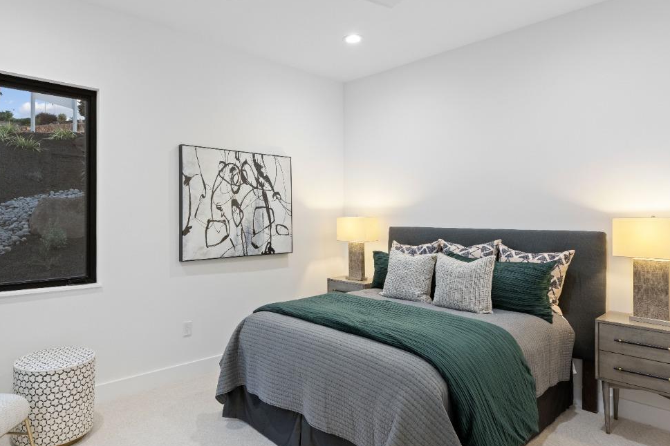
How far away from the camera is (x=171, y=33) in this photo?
349cm

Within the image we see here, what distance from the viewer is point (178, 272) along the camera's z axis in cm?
358

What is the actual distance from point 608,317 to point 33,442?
3.39m

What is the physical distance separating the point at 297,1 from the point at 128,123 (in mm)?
1479

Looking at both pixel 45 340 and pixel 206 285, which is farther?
pixel 206 285

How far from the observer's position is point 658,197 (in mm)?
3138

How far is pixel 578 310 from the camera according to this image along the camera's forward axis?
334 cm

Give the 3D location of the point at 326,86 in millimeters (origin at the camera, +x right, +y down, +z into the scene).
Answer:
(-113, -1427, 4823)

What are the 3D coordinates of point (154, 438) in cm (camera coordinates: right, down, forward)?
(-107, 128, 267)

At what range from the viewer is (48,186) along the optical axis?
9.62ft

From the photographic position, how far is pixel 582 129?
3.44 m

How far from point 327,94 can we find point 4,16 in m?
2.92

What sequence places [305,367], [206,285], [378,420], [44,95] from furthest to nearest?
1. [206,285]
2. [44,95]
3. [305,367]
4. [378,420]

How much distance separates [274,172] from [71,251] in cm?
186

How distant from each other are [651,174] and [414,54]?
206cm

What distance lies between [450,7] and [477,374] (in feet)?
8.07

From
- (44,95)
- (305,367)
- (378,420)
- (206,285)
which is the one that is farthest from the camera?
(206,285)

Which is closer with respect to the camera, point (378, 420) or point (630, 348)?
point (378, 420)

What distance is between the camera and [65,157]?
3.02m

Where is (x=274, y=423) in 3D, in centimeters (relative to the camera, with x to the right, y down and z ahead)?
(-36, 117, 270)

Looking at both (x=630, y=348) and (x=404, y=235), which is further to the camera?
(x=404, y=235)

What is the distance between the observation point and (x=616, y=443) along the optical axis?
2878mm

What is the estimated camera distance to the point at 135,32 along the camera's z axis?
3.27 metres
